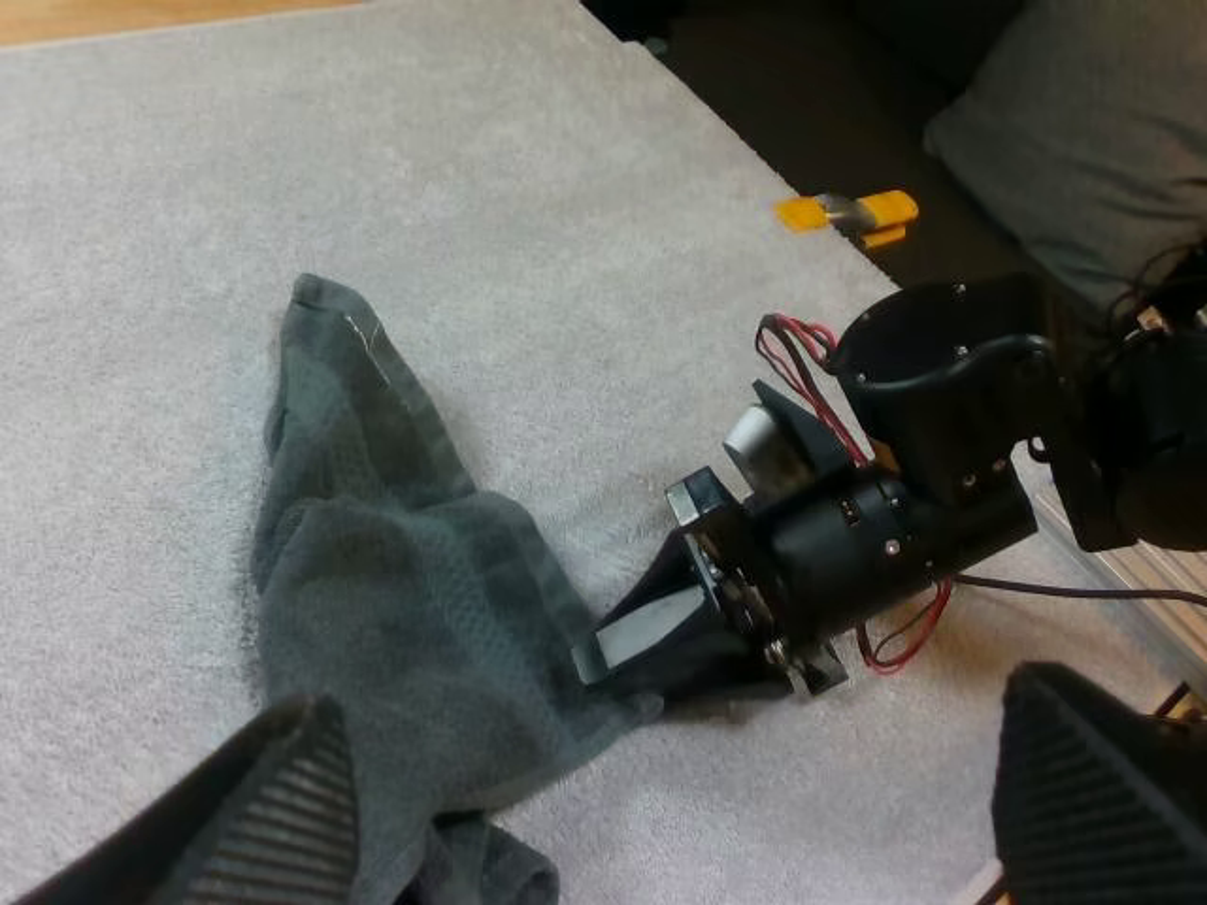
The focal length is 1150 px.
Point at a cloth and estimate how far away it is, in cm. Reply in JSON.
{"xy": [421, 604], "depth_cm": 48.6}
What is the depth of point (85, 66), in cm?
64.6
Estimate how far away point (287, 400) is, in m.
0.519
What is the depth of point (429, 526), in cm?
51.2
